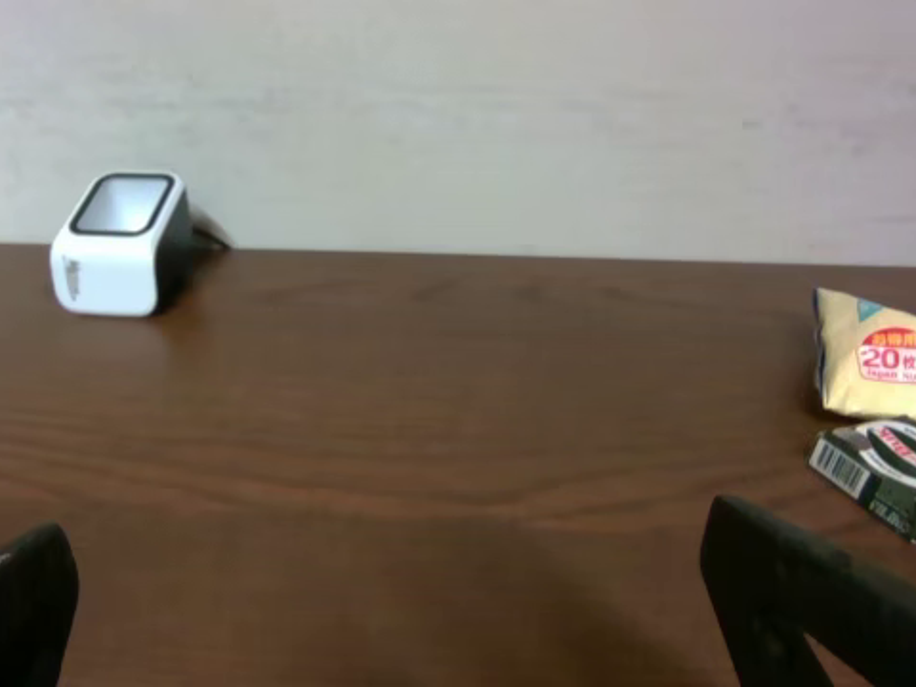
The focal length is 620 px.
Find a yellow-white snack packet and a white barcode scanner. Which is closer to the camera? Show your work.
Yellow-white snack packet: at (901, 357), depth ≈ 36.8 cm
White barcode scanner: at (123, 243), depth ≈ 48.4 cm
Comparison: 36.8 < 48.4
Closer: yellow-white snack packet
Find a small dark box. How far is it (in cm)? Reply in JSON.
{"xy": [905, 470], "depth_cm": 31.6}
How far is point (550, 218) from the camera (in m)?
0.597
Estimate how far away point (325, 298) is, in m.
0.535
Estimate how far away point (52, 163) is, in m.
0.608
